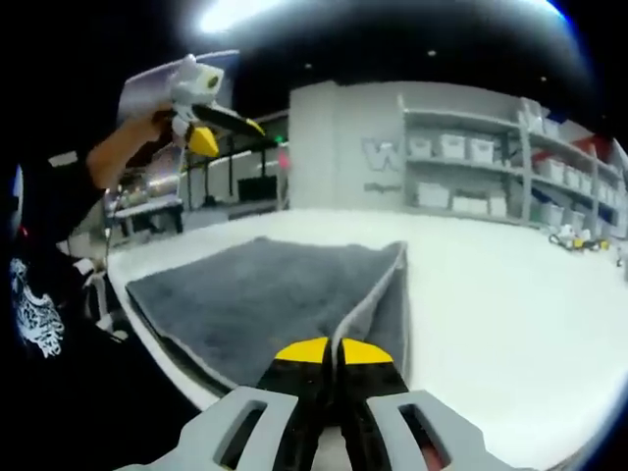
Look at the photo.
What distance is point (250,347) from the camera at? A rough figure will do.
approx. 141 mm

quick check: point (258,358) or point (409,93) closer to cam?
point (258,358)

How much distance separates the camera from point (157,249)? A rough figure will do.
approx. 447 mm

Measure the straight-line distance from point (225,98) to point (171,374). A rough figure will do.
approx. 855 mm

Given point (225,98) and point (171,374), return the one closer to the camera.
point (171,374)

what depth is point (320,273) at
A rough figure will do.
approx. 278 mm

